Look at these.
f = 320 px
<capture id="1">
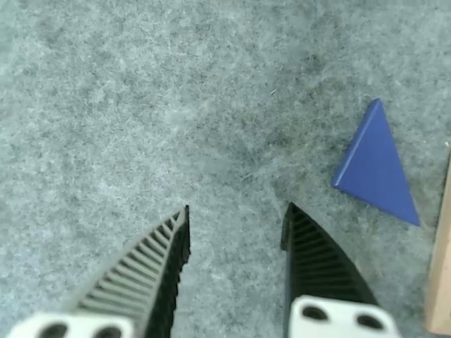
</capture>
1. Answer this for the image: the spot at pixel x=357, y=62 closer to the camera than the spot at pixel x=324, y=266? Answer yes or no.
no
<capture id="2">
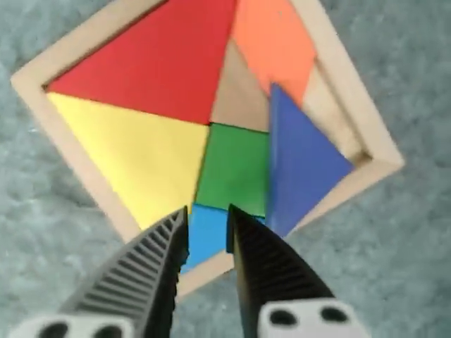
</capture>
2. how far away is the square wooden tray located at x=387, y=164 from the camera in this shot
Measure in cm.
12 cm
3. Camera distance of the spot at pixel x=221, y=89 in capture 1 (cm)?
16 cm
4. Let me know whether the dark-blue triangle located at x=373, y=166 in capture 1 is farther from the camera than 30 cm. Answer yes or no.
no
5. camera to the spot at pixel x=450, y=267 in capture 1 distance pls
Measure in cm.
16 cm
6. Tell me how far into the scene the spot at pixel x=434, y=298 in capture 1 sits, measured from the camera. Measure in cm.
16 cm
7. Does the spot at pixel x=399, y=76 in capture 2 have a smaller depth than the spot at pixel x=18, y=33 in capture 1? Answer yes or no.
yes
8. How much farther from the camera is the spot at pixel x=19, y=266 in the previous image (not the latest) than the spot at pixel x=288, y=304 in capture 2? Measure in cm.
9 cm
